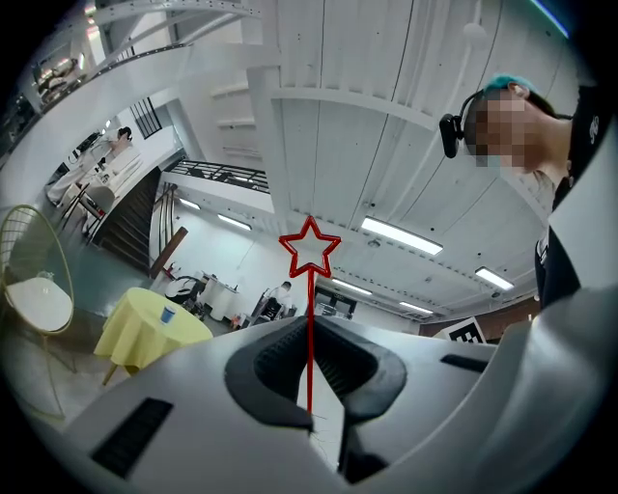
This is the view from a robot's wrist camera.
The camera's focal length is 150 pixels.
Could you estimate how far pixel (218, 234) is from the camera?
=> 3908 millimeters.
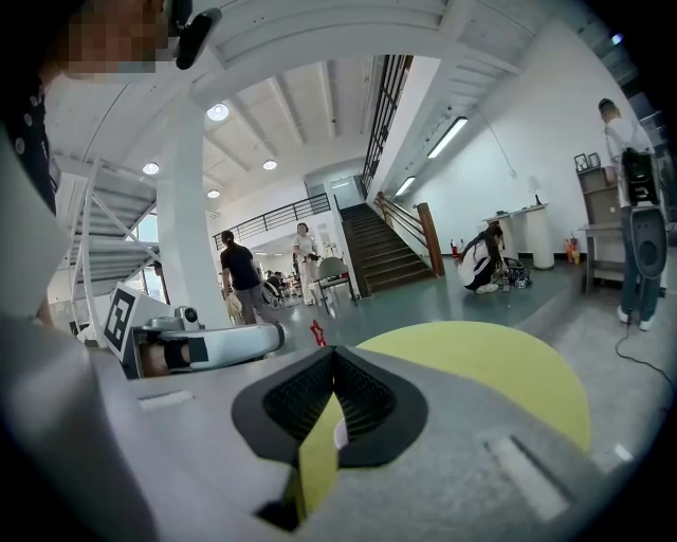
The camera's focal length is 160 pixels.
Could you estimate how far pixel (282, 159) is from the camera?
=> 6106 millimeters.
